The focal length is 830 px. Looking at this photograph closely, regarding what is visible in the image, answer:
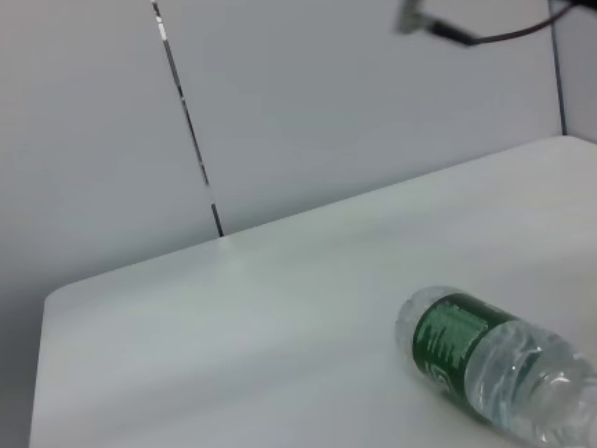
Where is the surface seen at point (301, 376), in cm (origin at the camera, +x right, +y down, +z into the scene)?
(0.2, 10.9, 59.5)

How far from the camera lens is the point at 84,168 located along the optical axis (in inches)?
33.46

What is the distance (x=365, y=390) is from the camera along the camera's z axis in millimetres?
559

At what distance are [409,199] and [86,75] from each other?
35.0cm

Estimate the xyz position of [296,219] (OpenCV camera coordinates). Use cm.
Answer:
(-0.2, -0.5, 90.1)

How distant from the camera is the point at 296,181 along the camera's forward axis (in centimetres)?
91.9

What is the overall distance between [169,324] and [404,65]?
0.380 metres

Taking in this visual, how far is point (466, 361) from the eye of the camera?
0.485 metres

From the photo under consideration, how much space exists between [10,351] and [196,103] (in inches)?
13.00

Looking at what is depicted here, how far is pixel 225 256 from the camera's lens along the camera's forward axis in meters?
0.846

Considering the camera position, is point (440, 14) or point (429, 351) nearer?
point (429, 351)

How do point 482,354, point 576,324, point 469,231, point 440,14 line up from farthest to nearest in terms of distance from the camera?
point 440,14 → point 469,231 → point 576,324 → point 482,354

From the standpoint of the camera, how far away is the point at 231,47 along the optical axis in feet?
2.794

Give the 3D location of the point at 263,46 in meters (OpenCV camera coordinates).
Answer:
(-0.036, -0.180, 0.858)

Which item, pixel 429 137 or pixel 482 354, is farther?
pixel 429 137

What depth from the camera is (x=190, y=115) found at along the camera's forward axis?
86.6 centimetres

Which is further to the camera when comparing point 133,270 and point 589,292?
point 133,270

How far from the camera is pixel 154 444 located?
1.818 ft

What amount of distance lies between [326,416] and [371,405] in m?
0.030

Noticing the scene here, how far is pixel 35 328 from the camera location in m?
0.885

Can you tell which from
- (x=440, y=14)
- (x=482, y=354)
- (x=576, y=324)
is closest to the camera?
(x=482, y=354)

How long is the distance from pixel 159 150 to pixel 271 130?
0.120m

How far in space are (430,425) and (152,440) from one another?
0.187 m
